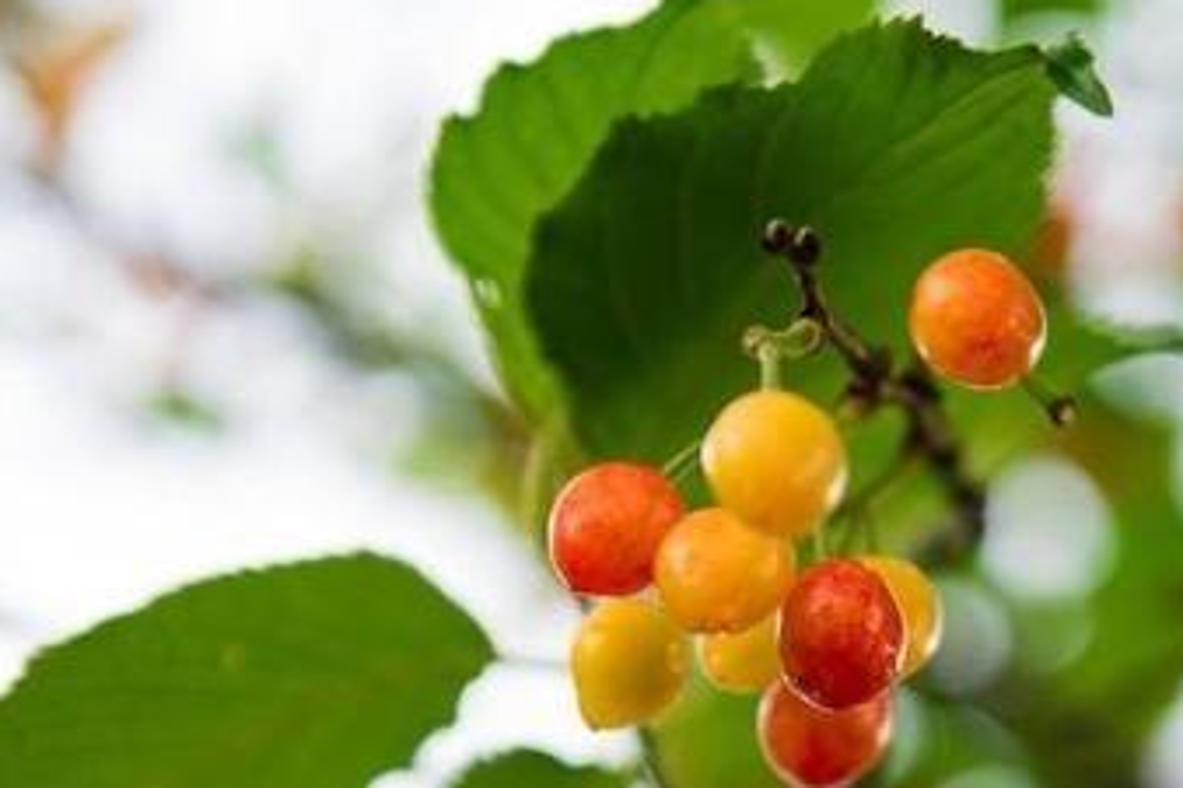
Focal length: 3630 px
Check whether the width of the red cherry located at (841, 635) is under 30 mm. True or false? true
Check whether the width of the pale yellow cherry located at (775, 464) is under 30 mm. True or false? true
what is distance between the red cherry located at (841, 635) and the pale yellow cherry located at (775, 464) 19 mm
